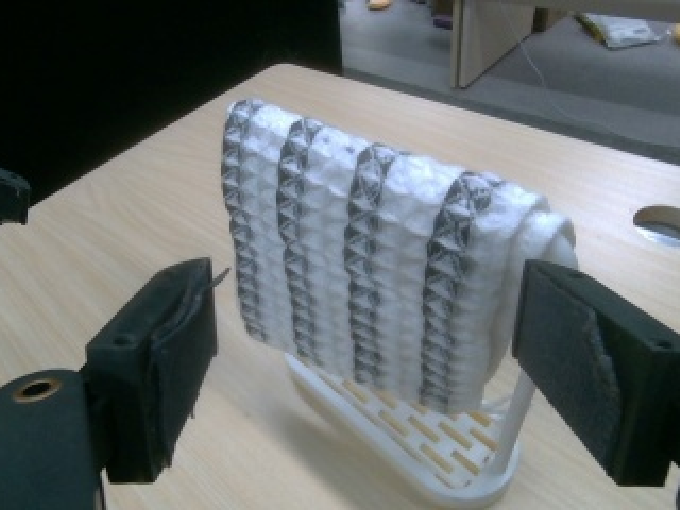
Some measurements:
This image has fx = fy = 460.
Out of pixel 451,73 and pixel 66,92, which is closer in? Return JSON. -> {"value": "pixel 66,92"}
How far does the camera sit from pixel 394,304? Answer in cm. Return JSON. -> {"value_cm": 18.6}
Please tell me the depth of pixel 198,417 as seen from the camera. Answer in cm. Return JSON. -> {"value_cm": 31.1}
Find the distance between pixel 451,73 and pixel 198,417. Answer in cm. Return JSON. -> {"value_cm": 174.4}
